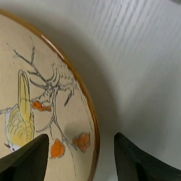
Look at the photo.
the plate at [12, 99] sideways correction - 63 mm left.
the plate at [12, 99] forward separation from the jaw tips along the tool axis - 41 mm.
